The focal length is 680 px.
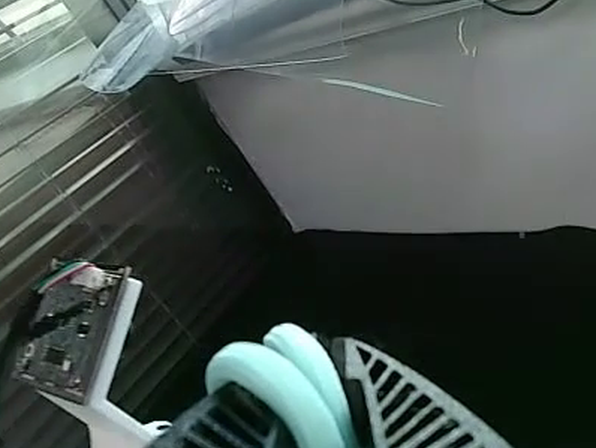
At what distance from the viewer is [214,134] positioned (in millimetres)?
784

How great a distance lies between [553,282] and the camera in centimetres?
58.8

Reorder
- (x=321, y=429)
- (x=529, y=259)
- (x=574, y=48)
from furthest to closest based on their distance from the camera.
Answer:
(x=529, y=259) > (x=574, y=48) > (x=321, y=429)

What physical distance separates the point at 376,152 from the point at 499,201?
12.7 cm

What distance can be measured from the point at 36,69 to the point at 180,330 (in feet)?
0.986

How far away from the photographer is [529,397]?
531mm

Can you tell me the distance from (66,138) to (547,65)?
44.9 cm

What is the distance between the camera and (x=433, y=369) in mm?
600

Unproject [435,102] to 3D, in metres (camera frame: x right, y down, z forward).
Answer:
(0.114, -0.101, 0.561)

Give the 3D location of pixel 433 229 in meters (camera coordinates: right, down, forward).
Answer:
(0.140, 0.006, 0.693)

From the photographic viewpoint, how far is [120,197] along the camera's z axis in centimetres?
71.6

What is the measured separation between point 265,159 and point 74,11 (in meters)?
0.237

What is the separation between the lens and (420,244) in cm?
73.3

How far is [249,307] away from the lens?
805mm

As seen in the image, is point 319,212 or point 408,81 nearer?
point 408,81

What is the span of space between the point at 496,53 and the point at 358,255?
34.1 cm

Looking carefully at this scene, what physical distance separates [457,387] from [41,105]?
0.459 metres

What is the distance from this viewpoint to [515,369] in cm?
55.7

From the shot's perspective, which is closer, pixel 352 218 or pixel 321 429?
pixel 321 429

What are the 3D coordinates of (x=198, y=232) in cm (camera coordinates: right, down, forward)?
(-11.0, 1.0, 76.8)

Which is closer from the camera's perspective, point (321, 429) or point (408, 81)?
point (321, 429)

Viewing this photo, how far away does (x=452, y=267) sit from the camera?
67.7 cm

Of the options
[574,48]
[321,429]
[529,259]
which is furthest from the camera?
[529,259]
